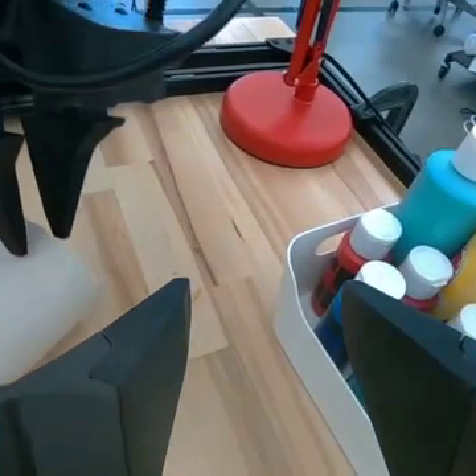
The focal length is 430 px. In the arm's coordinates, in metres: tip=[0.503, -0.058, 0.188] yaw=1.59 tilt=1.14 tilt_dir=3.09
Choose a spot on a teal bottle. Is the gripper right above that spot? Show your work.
Teal bottle: at (458, 192)
Where the gripper would land: below the picture
Error right in the picture ≈ 0.124 m
Error up in the picture ≈ 0.124 m
Picture right, in the arm's axes = (cos(yaw), sin(yaw)) = (cos(1.59), sin(1.59)) = (-0.019, 1.000)
Picture up, in the arm's axes = (-sin(yaw), cos(yaw)) = (-1.000, -0.019)
Move = error right × picture right + error up × picture up = 0.124 × (-0.019, 1.000) + 0.124 × (-1.000, -0.019) = (-0.126, 0.122) m
Goal = tip + move = (0.503, -0.058) + (-0.126, 0.122) = (0.377, 0.064) m
Distance to move = √((-0.126)² + 0.122²) = 0.175 m
Lined up (within 0.02 m)? 0.175 ≥ 0.02, so no
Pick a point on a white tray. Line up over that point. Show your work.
White tray: at (296, 319)
Where the gripper would land: below the picture
Error right in the picture ≈ 0.052 m
Error up in the picture ≈ 0.093 m
Picture right, in the arm's axes = (cos(yaw), sin(yaw)) = (cos(1.59), sin(1.59)) = (-0.019, 1.000)
Picture up, in the arm's axes = (-sin(yaw), cos(yaw)) = (-1.000, -0.019)
Move = error right × picture right + error up × picture up = 0.052 × (-0.019, 1.000) + 0.093 × (-1.000, -0.019) = (-0.094, 0.050) m
Goal = tip + move = (0.503, -0.058) + (-0.094, 0.050) = (0.409, -0.008) m
Distance to move = √((-0.094)² + 0.050²) = 0.106 m
Lined up before moving (within 0.02 m)? 0.106 ≥ 0.02, so no
